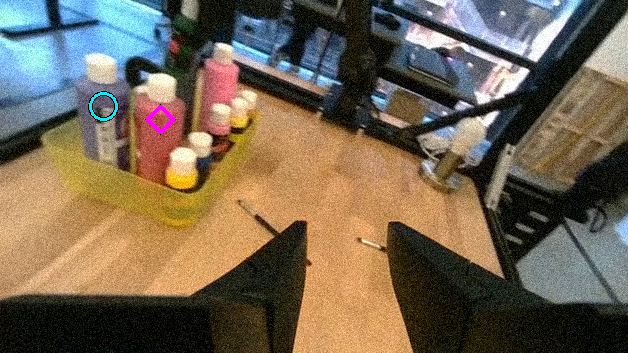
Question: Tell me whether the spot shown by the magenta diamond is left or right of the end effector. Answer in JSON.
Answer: {"result": "left"}

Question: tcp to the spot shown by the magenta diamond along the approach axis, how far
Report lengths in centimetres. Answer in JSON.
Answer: {"result_cm": 24.0}

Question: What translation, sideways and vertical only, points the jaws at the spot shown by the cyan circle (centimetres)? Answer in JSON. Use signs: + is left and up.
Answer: {"left_cm": 23.6, "up_cm": 1.5}

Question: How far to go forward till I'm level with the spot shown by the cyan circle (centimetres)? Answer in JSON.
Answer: {"result_cm": 24.1}

